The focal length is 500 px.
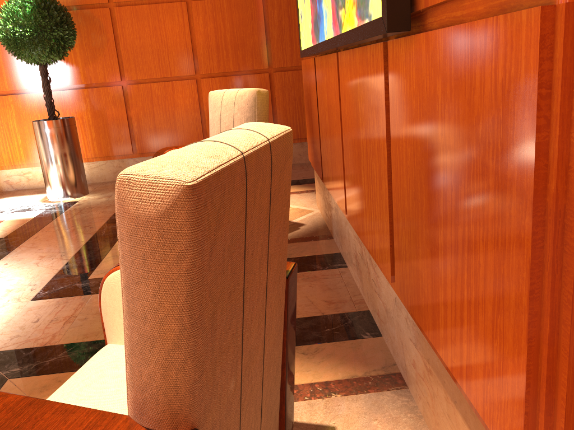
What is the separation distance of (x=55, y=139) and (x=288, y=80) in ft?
8.09

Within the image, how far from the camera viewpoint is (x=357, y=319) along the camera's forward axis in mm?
2142

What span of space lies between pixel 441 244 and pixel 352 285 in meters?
1.40

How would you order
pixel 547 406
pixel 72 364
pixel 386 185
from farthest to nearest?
pixel 72 364 > pixel 386 185 > pixel 547 406

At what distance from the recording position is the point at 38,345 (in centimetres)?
216

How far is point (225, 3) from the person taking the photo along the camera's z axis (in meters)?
5.26

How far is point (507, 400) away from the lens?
0.86m

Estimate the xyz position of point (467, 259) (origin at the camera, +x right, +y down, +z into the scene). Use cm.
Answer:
(35, 13, 97)

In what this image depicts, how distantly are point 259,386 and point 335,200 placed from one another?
5.92 ft

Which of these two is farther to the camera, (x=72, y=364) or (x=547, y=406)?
(x=72, y=364)

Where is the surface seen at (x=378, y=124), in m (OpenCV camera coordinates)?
(0.29, -0.22, 1.57)

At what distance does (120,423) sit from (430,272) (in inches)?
30.4

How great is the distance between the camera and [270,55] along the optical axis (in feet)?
17.8

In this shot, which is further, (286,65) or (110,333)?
(286,65)

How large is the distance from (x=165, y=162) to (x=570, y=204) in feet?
1.84

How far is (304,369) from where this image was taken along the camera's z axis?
5.97 feet

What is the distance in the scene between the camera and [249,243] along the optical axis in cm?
87

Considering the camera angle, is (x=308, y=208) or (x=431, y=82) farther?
(x=308, y=208)

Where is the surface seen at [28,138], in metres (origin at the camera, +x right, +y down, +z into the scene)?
(-2.83, -0.63, 5.44)

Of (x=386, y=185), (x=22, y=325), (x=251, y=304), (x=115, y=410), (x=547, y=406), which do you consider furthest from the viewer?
(x=22, y=325)

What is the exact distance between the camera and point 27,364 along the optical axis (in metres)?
2.01

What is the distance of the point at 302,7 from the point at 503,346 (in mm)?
2298

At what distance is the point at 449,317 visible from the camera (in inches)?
43.6
